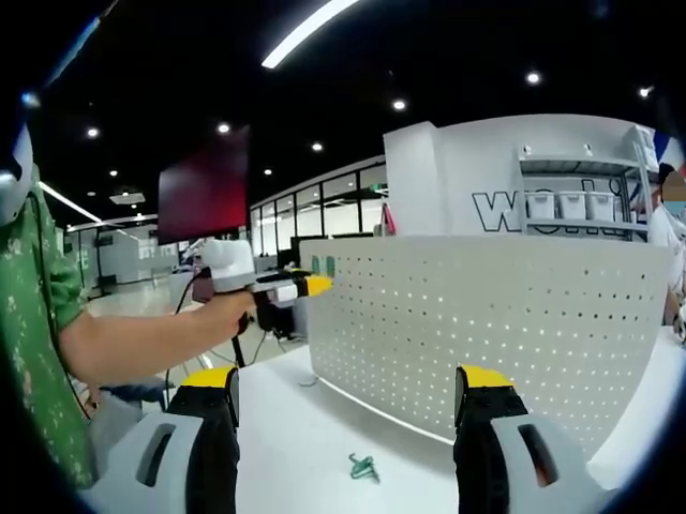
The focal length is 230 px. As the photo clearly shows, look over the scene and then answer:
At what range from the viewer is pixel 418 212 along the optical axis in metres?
2.55

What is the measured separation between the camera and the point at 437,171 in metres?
2.33

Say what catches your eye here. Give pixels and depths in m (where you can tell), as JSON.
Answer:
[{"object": "white table", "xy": [301, 427], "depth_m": 0.374}, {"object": "green sleeve", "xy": [65, 289]}, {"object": "loose green hook assembly", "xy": [363, 467]}]

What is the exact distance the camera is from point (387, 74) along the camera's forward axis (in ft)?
6.20

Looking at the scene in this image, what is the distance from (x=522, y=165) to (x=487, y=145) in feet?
2.40

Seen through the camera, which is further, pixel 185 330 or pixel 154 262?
pixel 154 262

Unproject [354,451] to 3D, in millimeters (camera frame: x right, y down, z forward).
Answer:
(14, 339, 308)

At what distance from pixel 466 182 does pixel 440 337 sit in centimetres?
261.9

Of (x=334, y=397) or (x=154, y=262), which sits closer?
(x=334, y=397)

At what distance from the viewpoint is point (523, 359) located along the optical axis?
210 millimetres

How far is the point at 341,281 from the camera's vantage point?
444 mm

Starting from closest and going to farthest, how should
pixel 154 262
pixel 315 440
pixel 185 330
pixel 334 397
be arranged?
pixel 185 330, pixel 315 440, pixel 334 397, pixel 154 262

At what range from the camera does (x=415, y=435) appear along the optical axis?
33.2 centimetres

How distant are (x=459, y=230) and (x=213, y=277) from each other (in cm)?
272.1

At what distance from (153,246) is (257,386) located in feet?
18.62

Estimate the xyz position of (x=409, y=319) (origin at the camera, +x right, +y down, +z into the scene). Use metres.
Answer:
(0.100, 0.086, 0.341)

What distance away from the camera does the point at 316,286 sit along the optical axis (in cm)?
34.3

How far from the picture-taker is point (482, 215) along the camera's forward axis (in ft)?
7.33
